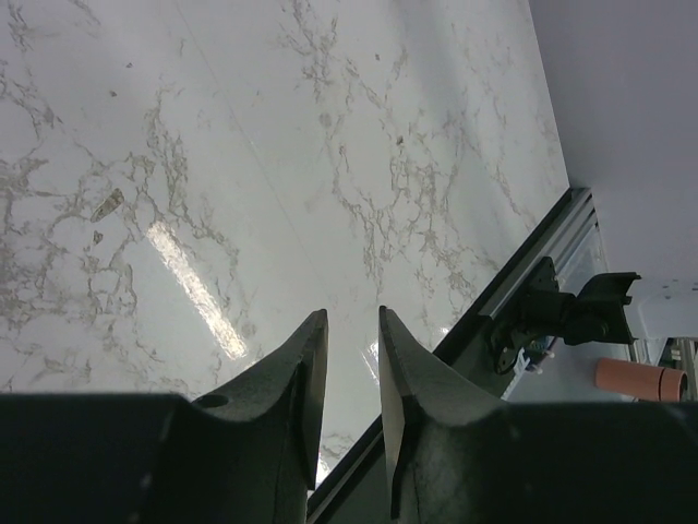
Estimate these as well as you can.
From the viewpoint of this photo, the spot at pixel (x=421, y=82) is 464 millimeters away.
From the look of it, the spot at pixel (x=144, y=99) is 284 millimeters from the camera.
The distance of the spot at pixel (x=637, y=175) from the spot at pixel (x=207, y=280) is about 726 millimeters.
Seen from the camera, the spot at pixel (x=434, y=439) lies at a depth of 54 millimeters.
The depth of the spot at pixel (x=207, y=280) is 317 millimeters.
The spot at pixel (x=567, y=31) appears at a camera distance of 656 millimeters.
The actual distance between the spot at pixel (x=421, y=82) and the spot at pixel (x=315, y=407) is close to 426 millimeters.
